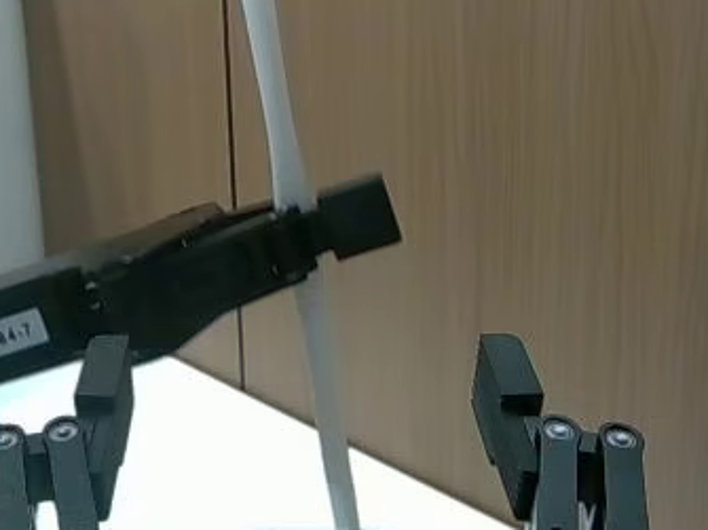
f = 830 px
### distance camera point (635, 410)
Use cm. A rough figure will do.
49

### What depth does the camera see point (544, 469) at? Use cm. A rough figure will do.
15

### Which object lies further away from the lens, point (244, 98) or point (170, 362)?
point (170, 362)

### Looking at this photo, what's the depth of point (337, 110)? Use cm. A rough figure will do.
59

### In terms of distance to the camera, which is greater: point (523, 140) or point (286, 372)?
point (286, 372)

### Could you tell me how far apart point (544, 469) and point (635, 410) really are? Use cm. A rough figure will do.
36

